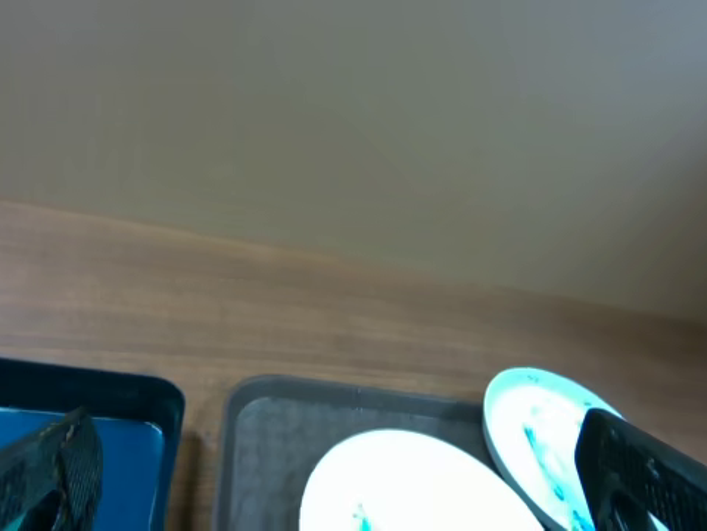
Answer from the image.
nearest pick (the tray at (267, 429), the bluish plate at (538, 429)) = the tray
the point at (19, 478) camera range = 71 millimeters
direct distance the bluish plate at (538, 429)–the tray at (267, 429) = 259 millimeters
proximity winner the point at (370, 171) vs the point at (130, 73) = the point at (130, 73)
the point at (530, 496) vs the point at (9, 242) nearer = the point at (530, 496)
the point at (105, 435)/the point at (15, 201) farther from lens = the point at (15, 201)
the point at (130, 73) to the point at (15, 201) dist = 206 millimeters
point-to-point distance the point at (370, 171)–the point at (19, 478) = 571 millimeters
